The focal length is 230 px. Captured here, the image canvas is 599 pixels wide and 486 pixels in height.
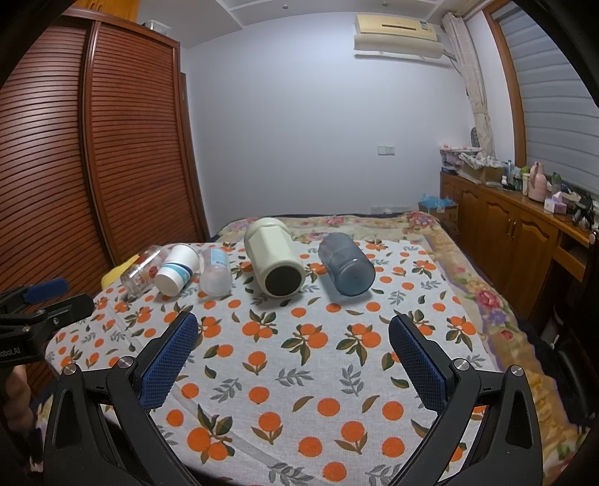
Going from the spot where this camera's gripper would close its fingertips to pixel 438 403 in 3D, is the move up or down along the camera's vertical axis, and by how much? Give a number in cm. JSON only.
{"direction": "down", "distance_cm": 1.8}

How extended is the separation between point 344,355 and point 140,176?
1161 mm

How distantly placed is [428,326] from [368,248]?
244 millimetres

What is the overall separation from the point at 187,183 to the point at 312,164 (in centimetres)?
127.1

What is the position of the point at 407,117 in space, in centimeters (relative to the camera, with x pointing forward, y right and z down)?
(179.0, 111.7, -127.0)

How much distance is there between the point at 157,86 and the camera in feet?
2.965

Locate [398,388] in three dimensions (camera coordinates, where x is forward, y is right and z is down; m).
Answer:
(0.181, 0.105, 0.142)

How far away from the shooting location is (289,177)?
2252 mm

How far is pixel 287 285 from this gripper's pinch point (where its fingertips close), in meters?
0.208

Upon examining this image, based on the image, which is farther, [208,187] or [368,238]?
[208,187]

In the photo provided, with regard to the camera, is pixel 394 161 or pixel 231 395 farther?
pixel 394 161

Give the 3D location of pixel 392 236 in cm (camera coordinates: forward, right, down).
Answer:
(118.1, 54.6, -6.4)

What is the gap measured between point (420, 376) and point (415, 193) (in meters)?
2.434

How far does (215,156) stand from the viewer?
2.266m

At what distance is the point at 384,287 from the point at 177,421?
0.338 meters

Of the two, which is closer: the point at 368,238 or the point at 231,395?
the point at 231,395

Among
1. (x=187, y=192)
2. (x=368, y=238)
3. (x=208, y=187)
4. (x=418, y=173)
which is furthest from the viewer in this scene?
(x=208, y=187)

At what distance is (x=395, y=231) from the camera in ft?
4.080

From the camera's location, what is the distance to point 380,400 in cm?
17.4

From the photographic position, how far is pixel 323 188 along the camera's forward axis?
2.252m

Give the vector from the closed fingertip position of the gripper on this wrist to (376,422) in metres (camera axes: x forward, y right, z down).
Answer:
(0.024, 0.074, 0.121)

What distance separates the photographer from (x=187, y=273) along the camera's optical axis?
384 millimetres

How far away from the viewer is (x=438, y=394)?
0.056m

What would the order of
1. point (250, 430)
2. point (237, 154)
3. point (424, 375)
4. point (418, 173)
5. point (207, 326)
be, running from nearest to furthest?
point (424, 375) < point (250, 430) < point (207, 326) < point (418, 173) < point (237, 154)

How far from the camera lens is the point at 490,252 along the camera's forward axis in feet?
3.870

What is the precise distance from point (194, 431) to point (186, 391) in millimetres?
53

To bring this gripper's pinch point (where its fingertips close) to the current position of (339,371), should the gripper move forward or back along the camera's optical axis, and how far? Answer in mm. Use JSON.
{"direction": "forward", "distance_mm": 87}
